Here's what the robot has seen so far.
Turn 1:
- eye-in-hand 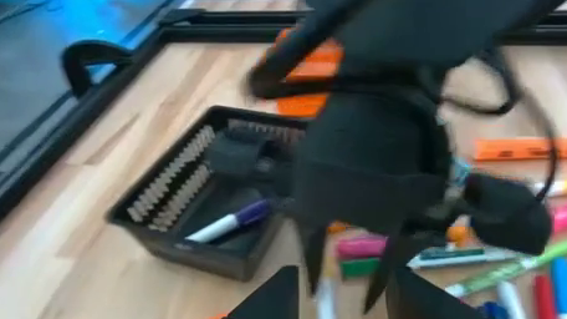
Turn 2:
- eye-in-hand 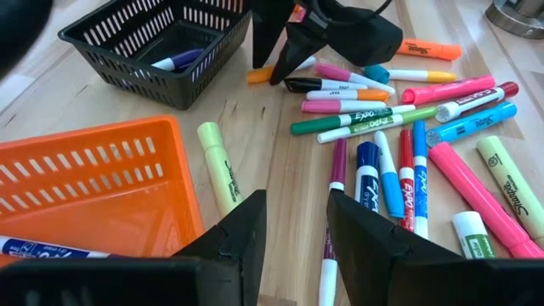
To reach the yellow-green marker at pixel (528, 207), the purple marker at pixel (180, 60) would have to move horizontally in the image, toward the right.
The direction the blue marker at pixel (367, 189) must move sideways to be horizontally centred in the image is left.
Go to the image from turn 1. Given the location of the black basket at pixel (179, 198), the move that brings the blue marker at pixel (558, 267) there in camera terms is 28.1cm left, 5.0cm up and 6.0cm forward.
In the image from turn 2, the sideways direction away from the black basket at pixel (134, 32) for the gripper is right.
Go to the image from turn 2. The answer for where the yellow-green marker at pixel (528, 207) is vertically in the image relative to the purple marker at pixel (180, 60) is down.
